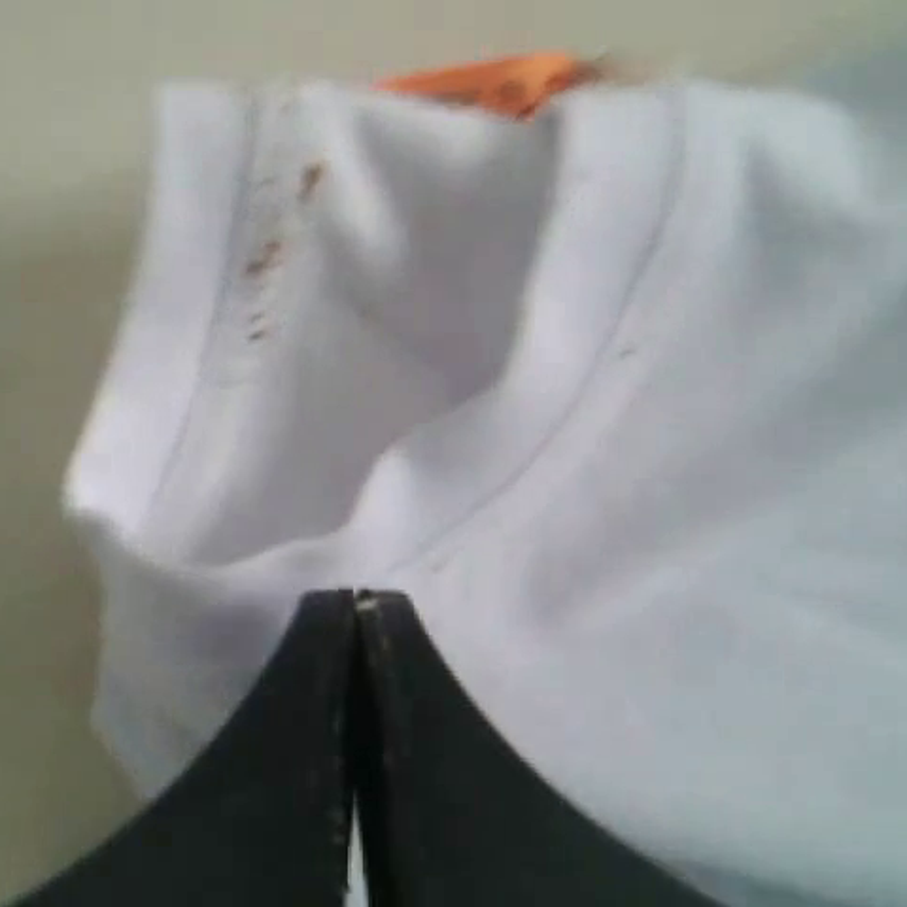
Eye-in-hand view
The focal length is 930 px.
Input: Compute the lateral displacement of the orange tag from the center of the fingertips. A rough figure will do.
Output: Something like 1 inch right.
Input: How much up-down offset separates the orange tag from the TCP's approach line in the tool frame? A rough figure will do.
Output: Jog 3 inches up.
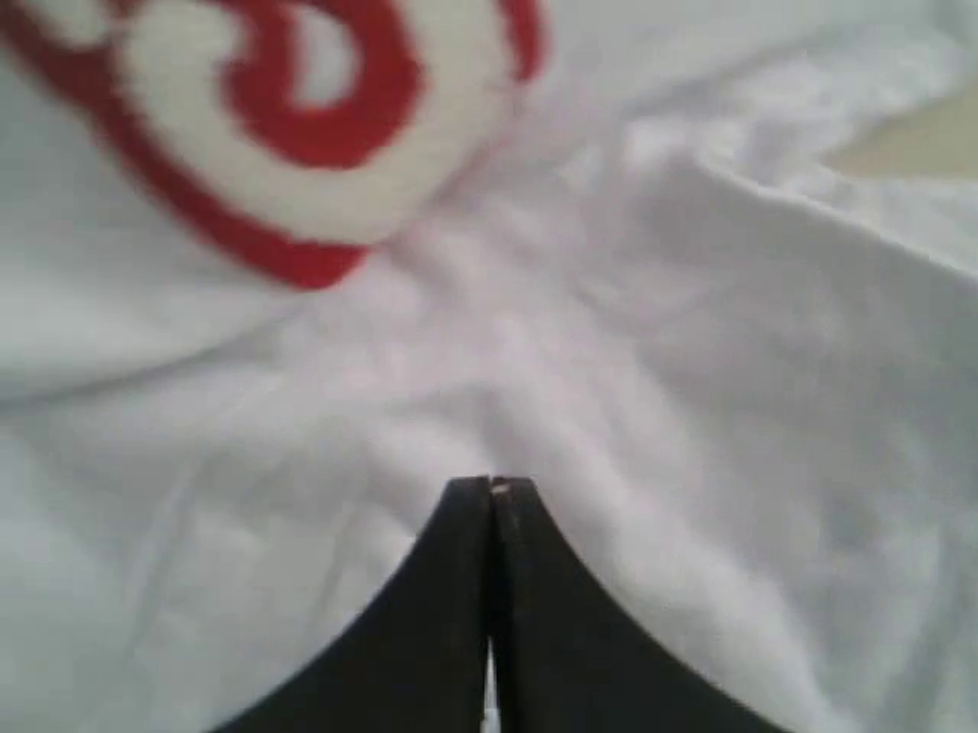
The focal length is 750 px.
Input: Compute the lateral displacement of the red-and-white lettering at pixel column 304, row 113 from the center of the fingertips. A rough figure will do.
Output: Something like 2 inches left.
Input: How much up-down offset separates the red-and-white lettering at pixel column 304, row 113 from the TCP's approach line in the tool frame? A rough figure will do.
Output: Jog 2 inches up.
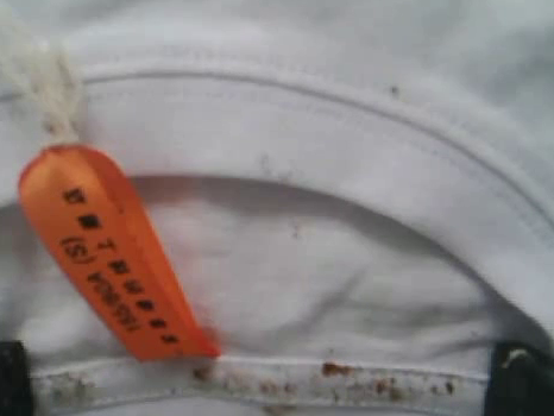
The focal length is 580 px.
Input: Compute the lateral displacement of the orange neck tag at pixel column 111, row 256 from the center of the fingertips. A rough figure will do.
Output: Something like 1 inch left.
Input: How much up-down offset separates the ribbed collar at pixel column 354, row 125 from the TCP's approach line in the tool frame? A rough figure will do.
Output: Jog 2 inches up.
